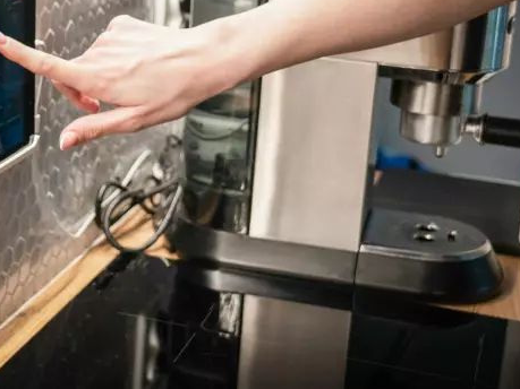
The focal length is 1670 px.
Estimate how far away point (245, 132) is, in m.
1.399
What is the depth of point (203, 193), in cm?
141.1
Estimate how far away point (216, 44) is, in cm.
105.3
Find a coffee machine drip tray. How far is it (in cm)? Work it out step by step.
Position in the image: (427, 258)
Endpoints: (360, 244), (503, 275)
Size in the image = √((503 - 360)² + (275 - 244)²) = 146 px
Actual size ≈ 12.0 cm
Distance = focal length · actual size / size in the image = 1670 · 12.0 / 146 = 137.3 cm
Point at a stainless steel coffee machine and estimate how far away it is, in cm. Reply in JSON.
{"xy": [326, 145], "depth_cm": 137.5}
